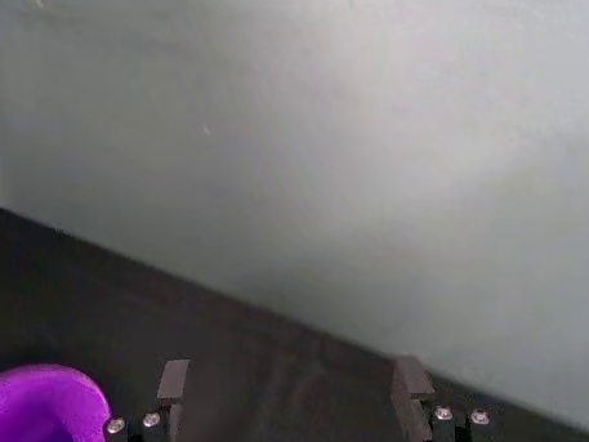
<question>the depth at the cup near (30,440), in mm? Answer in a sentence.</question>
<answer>From the lens, the cup near (30,440) is about 241 millimeters away.</answer>
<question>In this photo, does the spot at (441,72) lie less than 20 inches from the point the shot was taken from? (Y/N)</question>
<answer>N</answer>
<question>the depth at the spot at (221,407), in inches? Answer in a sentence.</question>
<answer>The spot at (221,407) is at a depth of 13.7 inches.</answer>
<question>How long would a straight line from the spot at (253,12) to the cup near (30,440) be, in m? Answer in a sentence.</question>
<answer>The straight-line distance between the spot at (253,12) and the cup near (30,440) is 0.572 meters.</answer>
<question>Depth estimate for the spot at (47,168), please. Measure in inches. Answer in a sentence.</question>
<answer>The distance from the camera to the spot at (47,168) is 35.0 inches.</answer>
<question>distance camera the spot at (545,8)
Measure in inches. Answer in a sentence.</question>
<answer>The spot at (545,8) lies at roughly 21.8 inches from the camera.</answer>
